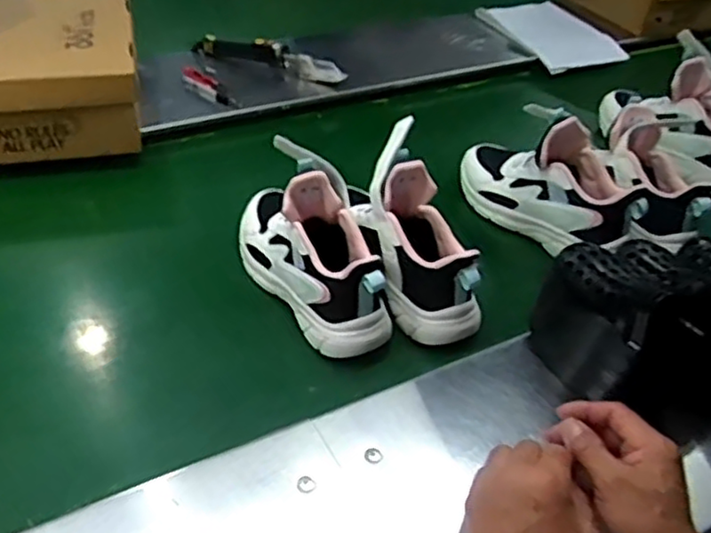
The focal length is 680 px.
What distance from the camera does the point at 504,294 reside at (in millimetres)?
900

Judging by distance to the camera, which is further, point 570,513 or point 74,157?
point 74,157

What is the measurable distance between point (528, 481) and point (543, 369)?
20.6 cm

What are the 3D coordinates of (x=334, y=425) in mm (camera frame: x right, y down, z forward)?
(-18, 138, 586)

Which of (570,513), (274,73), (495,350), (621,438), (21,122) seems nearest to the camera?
(570,513)

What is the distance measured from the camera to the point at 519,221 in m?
0.856

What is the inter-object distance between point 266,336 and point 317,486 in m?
0.203

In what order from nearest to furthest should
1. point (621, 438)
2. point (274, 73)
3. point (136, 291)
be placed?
point (621, 438)
point (136, 291)
point (274, 73)

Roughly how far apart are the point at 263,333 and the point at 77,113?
0.393m

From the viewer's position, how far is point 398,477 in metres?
0.558

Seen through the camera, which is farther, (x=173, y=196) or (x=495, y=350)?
(x=173, y=196)

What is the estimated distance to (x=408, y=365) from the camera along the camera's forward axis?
0.684m

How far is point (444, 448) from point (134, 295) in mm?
383

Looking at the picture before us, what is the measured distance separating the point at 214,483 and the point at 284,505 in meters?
0.057

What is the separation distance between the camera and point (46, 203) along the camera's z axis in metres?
0.829

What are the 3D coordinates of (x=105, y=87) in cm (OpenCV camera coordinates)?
(-31.0, -22.2, 84.1)

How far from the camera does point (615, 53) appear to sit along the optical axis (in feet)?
4.402

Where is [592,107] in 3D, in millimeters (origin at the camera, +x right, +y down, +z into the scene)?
(397, -266, 1138)

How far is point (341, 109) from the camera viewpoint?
110.5 centimetres

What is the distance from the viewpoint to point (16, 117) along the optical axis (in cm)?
84.3

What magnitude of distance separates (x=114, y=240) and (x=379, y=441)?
425mm

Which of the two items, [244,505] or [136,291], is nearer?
[244,505]

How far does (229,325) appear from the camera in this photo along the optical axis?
722 millimetres
